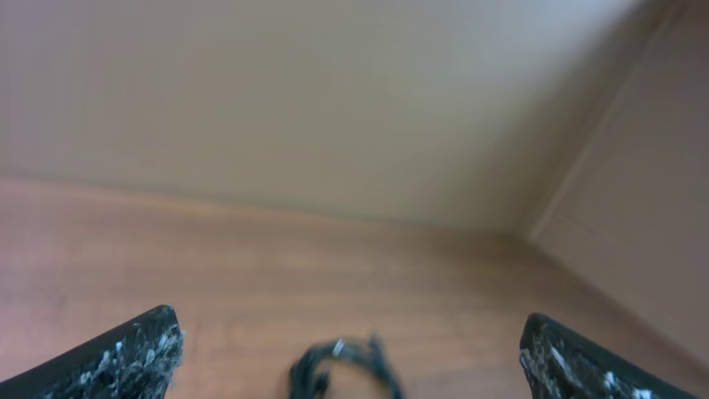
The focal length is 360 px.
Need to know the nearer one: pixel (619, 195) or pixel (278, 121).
Pixel (278, 121)
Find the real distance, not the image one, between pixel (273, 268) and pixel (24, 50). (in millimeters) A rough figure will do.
420 millimetres
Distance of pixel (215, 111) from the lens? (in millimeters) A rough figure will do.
573 millimetres
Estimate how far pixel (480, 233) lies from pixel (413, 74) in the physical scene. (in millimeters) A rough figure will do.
501 millimetres
